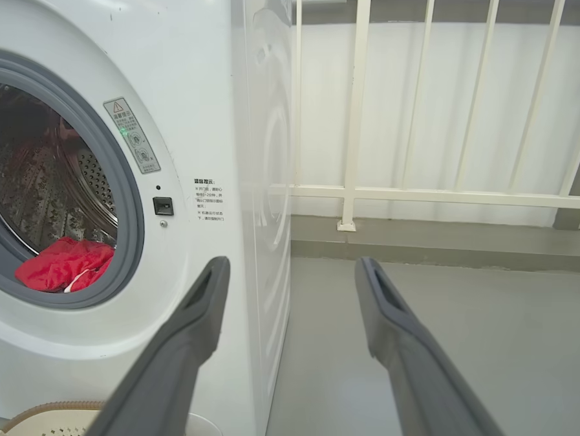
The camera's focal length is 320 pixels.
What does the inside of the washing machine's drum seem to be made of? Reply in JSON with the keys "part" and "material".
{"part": "inside of the drum", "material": "metal"}
Estimate the camera's range to the point at [207, 127]. (in mm) Roughly is fine.
It's about 295 millimetres away.
Hey, which is nearer the camera, the point at [384, 227] or the point at [15, 411]?
The point at [15, 411] is closer.
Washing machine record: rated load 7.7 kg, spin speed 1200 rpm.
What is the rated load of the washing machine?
The washing machine's rated load is 7.7 kg.
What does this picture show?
A gripper is held in front of an open white front-loading washing machine with red fabric inside, next to a railing and a grey floor.
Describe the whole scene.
A white front-loading washing machine stands on the left with its round opening uncovered and red fabric lying in the drum. To its right are a smooth grey floor and a white railing in front of a pale wall. Two grey gripper fingers reach in from the bottom, and part of a woven-looking or perforated beige basket shows in the lower left corner.
Now determine: the white railing near [483, 195] or the point at [154, 0], which is farther from the camera?
The white railing near [483, 195] is the more distant one.
